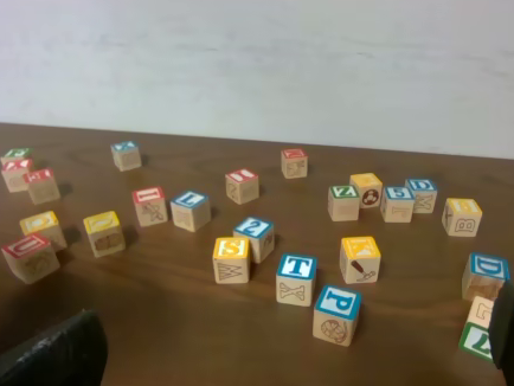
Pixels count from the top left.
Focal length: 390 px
<question>Should the end effector go left or right so it's aligned with the yellow block located at (361, 249)?</question>
<answer>Right.</answer>
<question>Give the distance from the end effector fingertips to the paler cube located at (295, 274). No need to be exact. Write numbers in words.</question>
<answer>Twenty-two centimetres.</answer>
<question>Given the gripper's current pointing direction, how far ahead of the fingertips is the yellow block located at (361, 249)? No need to be exact. Write numbers in words.</question>
<answer>Twenty-three centimetres.</answer>
